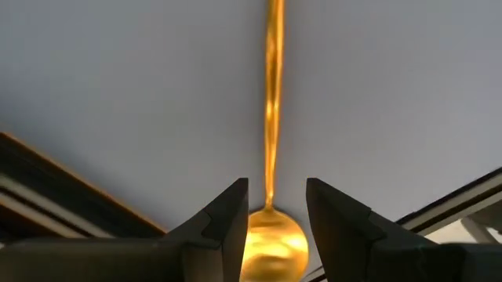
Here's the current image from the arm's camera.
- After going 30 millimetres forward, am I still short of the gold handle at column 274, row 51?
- no
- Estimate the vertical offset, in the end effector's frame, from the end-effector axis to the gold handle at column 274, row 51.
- up 55 millimetres
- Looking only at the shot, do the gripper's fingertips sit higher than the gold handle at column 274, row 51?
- no
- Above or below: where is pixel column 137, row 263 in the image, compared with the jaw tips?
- below
